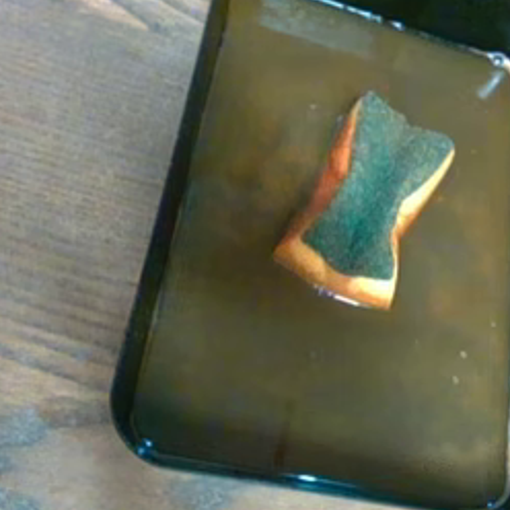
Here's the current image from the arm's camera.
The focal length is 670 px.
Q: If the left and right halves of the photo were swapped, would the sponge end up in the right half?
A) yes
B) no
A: B)
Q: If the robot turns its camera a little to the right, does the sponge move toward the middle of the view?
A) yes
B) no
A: A)
